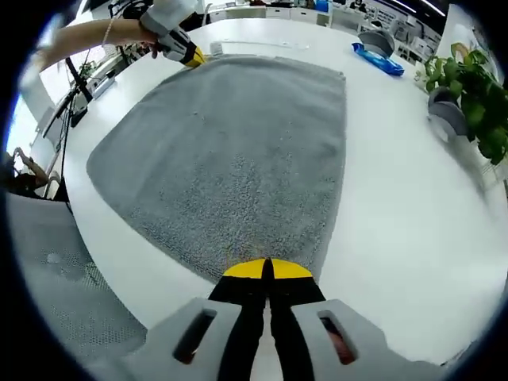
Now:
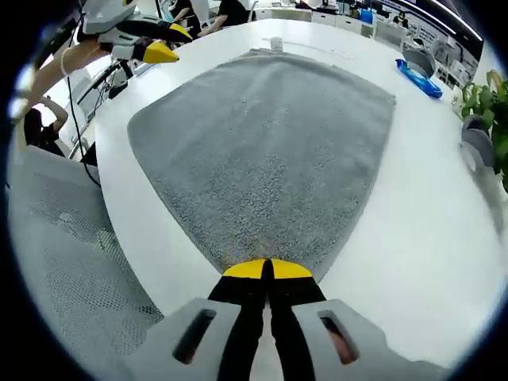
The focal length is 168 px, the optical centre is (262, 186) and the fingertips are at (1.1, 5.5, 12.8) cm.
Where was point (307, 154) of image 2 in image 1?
[273, 149]
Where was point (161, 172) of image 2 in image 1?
[133, 205]
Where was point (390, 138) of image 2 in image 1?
[349, 115]
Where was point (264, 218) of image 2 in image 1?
[250, 223]
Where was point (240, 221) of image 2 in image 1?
[227, 232]
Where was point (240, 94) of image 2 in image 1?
[190, 106]
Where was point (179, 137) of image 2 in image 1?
[142, 164]
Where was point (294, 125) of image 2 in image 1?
[252, 125]
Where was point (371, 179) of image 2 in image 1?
[340, 160]
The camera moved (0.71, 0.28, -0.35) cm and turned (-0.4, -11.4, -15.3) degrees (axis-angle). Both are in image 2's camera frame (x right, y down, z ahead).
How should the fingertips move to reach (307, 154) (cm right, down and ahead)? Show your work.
In image 1: (273, 149)
Lens distortion: too large to triangulate
Depth ≈ 16.2 cm
Right of the camera ≈ 4.5 cm
Down from the camera ≈ -3.2 cm
From the fingertips = (right, down, depth) − fingertips = (4.5, -3.2, 16.2) − (1.1, 5.5, 12.8) = (3.4, -8.7, 3.4) cm
If I closed now, would that point be between the fingertips? no
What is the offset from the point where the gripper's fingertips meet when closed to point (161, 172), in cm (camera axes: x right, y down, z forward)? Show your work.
In image 1: (133, 205)
Lens distortion: too large to triangulate
Depth ≈ 17.1 cm
Right of the camera ≈ -11.8 cm
Down from the camera ≈ -1.6 cm
From the fingertips = (right, down, depth) − fingertips = (-11.8, -1.6, 17.1) − (1.1, 5.5, 12.8) = (-12.9, -7.1, 4.3) cm
If I closed now, would that point be between the fingertips? no
